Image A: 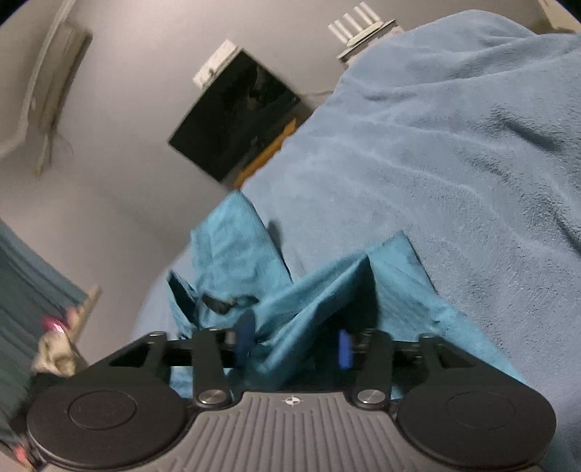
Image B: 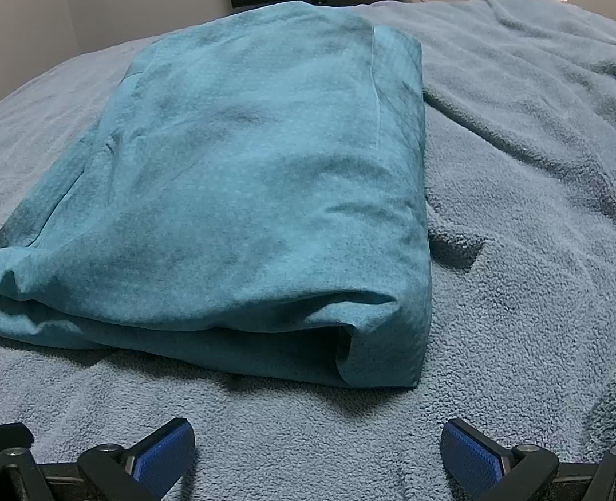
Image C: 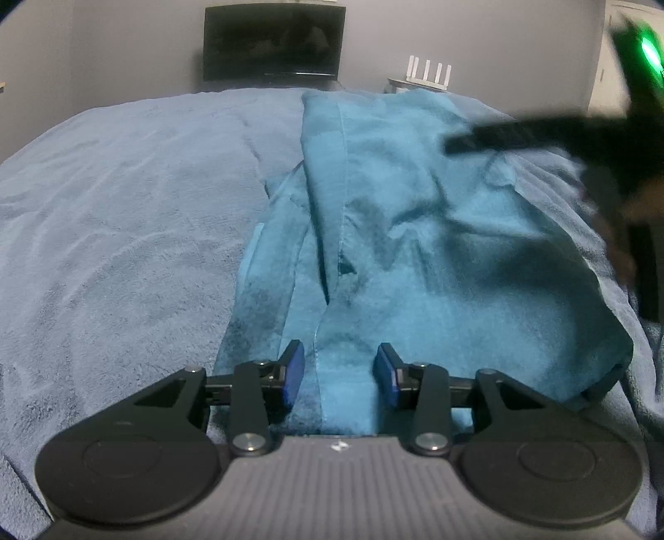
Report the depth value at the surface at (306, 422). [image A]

About 5.2 cm

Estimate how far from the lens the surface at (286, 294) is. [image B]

About 15.2 cm

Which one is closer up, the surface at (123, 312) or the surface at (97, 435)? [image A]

The surface at (97, 435)

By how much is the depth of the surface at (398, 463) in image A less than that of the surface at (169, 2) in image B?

166.2 cm

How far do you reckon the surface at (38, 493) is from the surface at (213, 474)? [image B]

About 10.4 cm

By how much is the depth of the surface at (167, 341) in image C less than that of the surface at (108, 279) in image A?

171.6 cm

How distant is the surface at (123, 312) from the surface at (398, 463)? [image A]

About 237.6 cm

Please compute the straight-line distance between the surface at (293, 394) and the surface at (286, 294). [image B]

About 5.2 cm

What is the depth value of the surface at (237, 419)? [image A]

About 5.2 cm

